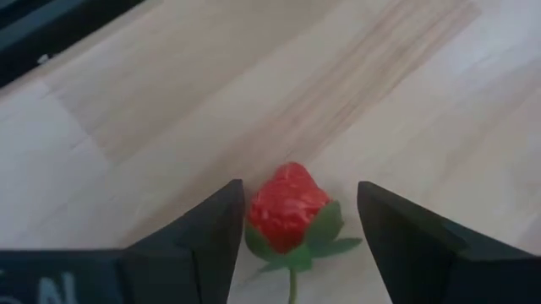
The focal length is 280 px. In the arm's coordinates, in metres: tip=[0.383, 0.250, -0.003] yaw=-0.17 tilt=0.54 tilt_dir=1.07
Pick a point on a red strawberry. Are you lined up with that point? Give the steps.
Red strawberry: at (287, 205)
Where the gripper would land: (296, 197)
Gap right in the image ≈ -0.007 m
Gap up in the image ≈ -0.002 m
Image right, in the arm's axes = (cos(yaw), sin(yaw)) = (cos(-0.17), sin(-0.17)) = (0.986, -0.169)
Image up, in the arm's axes = (-sin(yaw), cos(yaw)) = (0.169, 0.986)
Move = gap right × image right + gap up × image up = -0.007 × (0.986, -0.169) + (-0.002) × (0.169, 0.986) = (-0.007, -0.001) m
Target = tip + move = (0.383, 0.250) + (-0.007, -0.001) = (0.376, 0.249) m
Length of the move = √((-0.007)² + (-0.001)²) = 0.007 m
Lined up (within 0.02 m)? 0.007 < 0.02, so yes
